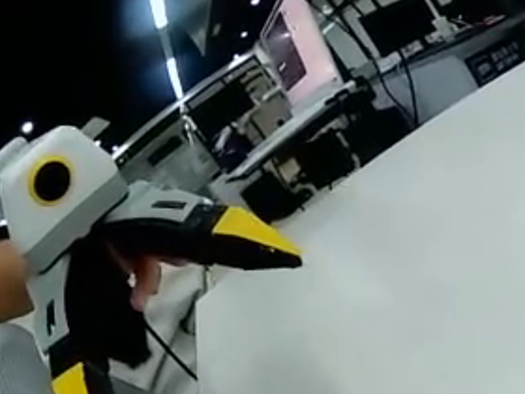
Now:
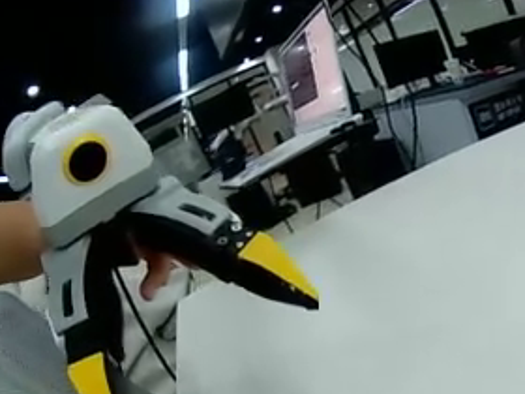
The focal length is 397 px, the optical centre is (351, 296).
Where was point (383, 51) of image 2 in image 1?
[369, 22]
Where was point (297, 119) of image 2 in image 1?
[291, 100]
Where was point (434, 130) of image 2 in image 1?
[433, 90]
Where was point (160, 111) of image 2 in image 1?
[160, 122]
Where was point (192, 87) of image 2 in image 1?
[187, 93]
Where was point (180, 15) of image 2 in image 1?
[160, 26]
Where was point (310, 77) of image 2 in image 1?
[295, 56]
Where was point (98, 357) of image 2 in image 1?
[78, 368]
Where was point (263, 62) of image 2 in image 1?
[253, 56]
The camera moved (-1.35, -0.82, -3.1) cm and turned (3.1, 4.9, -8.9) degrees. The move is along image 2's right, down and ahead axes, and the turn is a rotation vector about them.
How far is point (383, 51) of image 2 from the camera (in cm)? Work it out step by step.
Match in image 1: (369, 22)
Lens distortion: too large to triangulate
Estimated depth ≈ 219.4 cm
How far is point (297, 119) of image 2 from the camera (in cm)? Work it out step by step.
Match in image 1: (291, 100)
Lens distortion: too large to triangulate
Estimated depth ≈ 88.5 cm
